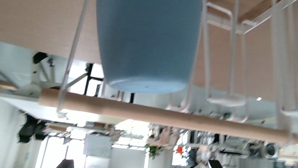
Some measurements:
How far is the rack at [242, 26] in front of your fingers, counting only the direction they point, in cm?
The approach-axis offset between the TCP and the rack at [242, 26] is 18 cm.

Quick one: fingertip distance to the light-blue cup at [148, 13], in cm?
Right now, the light-blue cup at [148, 13] is 11 cm from the gripper tips.

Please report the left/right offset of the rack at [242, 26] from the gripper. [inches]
The side offset from the fingertips to the rack at [242, 26] works out to 5 in right.

